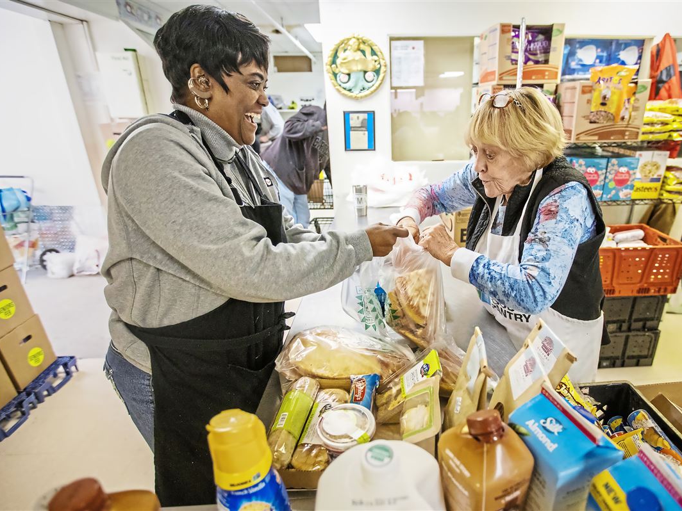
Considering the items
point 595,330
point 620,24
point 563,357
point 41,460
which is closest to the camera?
point 563,357

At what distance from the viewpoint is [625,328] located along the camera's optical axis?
2.67m

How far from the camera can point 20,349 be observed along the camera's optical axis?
2637mm

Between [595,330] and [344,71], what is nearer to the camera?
[595,330]

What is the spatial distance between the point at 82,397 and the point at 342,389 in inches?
101

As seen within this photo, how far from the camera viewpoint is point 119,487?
2045 millimetres

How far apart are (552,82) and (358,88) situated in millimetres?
1575

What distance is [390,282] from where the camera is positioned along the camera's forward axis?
123 cm

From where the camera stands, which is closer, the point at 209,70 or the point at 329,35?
the point at 209,70

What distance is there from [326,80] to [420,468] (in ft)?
11.6

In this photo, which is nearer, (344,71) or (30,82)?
(344,71)

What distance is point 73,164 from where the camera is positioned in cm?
491

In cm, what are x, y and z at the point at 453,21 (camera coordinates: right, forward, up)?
(96, 334, 199)

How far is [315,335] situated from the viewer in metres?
1.16

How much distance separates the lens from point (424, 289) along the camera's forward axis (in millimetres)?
1212

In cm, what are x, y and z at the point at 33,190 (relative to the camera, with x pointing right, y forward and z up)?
(-373, 490, 79)

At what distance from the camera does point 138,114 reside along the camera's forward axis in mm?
4895

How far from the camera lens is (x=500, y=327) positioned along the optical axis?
1364 millimetres

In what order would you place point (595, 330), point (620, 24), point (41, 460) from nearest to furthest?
point (595, 330)
point (41, 460)
point (620, 24)

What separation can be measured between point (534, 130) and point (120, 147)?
1.13 meters

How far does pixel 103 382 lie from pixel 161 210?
261 centimetres

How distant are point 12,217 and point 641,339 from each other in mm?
6172

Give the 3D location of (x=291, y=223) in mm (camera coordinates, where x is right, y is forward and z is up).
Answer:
(-180, 1453, 116)
